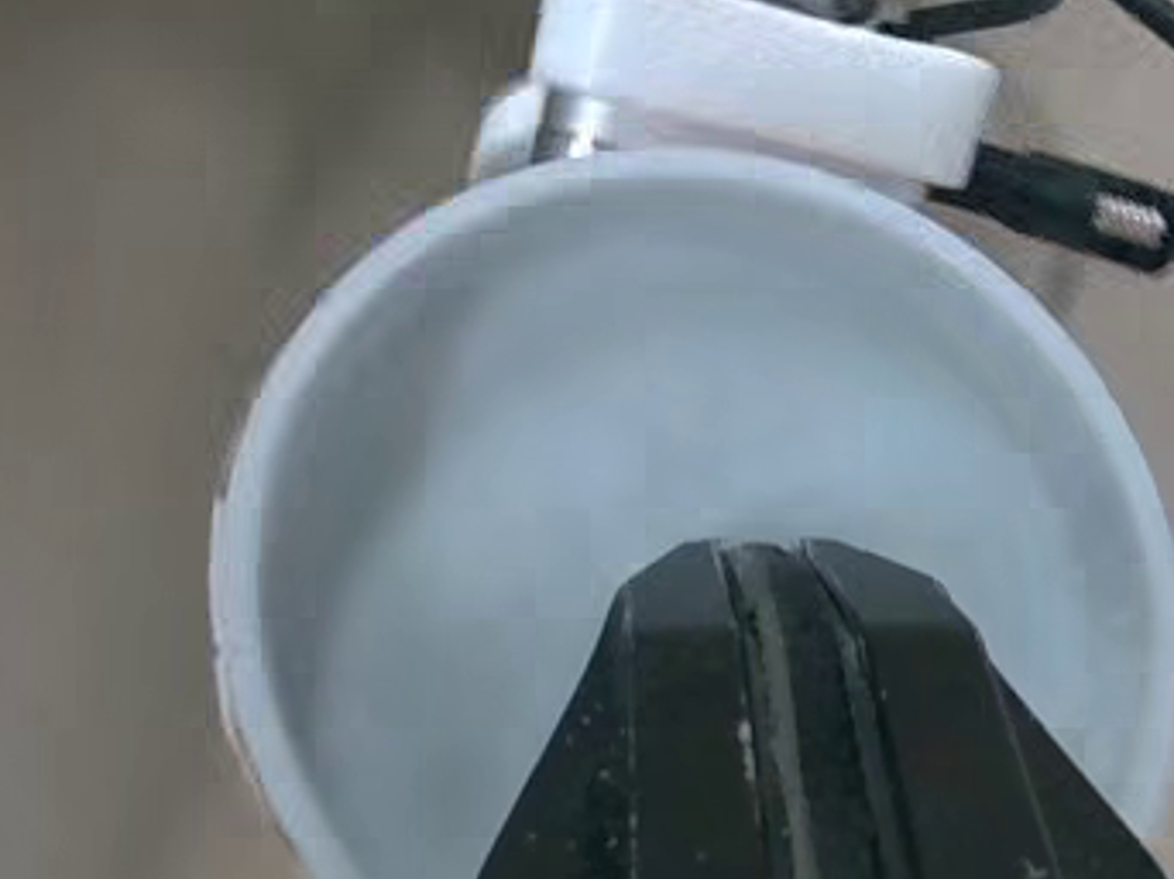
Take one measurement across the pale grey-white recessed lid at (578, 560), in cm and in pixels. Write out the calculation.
Real span ≈ 6.6 cm
Endpoints: (215, 647), (1130, 429)
Span in the image = sqrt((1130 - 215)^2 + (647 - 429)^2) = 941 px
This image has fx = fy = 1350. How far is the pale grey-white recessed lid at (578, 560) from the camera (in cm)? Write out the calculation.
Distance = focal length * real span / span in the image = 1350 * 6.6 / 941 = 9.5 cm
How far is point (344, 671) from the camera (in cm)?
9.4
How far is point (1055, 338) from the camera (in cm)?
10.0
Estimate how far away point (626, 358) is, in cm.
10.4
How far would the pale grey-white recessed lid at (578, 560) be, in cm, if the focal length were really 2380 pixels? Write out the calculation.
Distance = focal length * real span / span in the image = 2380 * 6.6 / 941 = 16.7 cm
